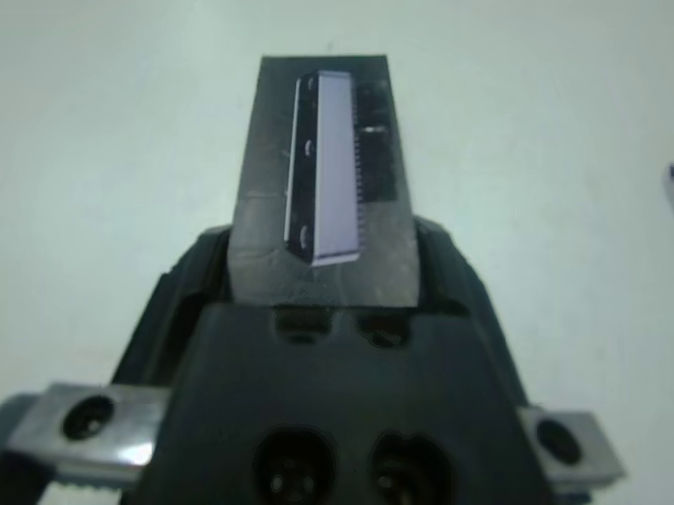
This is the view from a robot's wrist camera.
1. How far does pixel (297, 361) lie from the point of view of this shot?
Approx. 5.1 centimetres
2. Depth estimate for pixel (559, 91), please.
Approx. 16.8 centimetres
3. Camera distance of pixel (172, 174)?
Approx. 16.0 centimetres
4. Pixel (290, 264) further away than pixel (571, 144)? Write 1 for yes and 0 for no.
0
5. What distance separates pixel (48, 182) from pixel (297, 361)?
Approx. 18.9 centimetres
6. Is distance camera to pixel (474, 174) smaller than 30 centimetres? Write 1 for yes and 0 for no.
1
